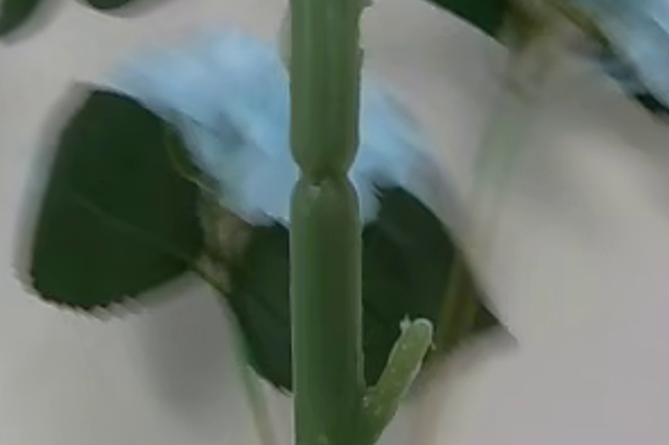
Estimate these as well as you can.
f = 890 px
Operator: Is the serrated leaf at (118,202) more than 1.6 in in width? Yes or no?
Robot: yes
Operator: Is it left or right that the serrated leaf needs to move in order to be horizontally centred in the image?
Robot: right
